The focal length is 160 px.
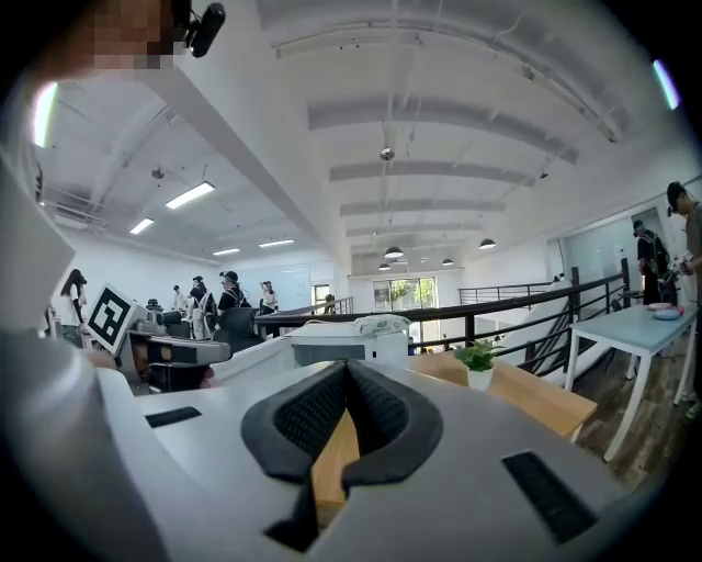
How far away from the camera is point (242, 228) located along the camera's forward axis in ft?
16.455

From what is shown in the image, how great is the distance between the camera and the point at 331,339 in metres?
0.564

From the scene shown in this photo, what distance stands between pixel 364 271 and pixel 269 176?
5342 mm

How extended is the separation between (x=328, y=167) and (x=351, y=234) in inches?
102.87

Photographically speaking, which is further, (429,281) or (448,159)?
(429,281)

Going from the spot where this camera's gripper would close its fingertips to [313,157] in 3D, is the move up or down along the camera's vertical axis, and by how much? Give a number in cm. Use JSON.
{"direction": "up", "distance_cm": 211.1}

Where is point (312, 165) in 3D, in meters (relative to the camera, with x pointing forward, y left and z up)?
(2.363, 0.596, 1.854)

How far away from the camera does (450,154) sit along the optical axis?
2.519 meters

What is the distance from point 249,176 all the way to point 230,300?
5.603 feet

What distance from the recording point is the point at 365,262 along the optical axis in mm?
6388

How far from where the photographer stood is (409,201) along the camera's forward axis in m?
4.271

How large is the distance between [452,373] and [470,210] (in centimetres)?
527.2

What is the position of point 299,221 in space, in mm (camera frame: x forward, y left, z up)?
(2127, 658, 782)

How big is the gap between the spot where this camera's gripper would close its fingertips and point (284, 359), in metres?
0.556

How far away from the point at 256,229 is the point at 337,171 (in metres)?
3.495

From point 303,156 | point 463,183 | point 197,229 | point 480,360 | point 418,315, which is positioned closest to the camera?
point 480,360

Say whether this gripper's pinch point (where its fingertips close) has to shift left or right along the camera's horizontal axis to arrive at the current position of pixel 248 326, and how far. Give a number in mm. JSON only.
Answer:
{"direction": "left", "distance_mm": 518}

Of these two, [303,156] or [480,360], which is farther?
[303,156]

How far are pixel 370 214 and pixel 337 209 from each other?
3.152 ft

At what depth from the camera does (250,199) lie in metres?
3.690

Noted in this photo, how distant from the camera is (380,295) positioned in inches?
243.04

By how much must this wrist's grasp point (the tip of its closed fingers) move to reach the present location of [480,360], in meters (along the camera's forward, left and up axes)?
(0.360, -0.480, -0.239)

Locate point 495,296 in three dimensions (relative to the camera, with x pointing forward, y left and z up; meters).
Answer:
(4.604, -5.028, -0.612)

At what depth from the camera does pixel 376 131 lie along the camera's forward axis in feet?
7.034

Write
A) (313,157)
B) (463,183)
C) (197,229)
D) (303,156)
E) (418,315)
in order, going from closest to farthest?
(418,315) < (303,156) < (313,157) < (463,183) < (197,229)

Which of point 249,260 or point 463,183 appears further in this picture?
point 249,260

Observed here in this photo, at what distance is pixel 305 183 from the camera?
2.074 metres
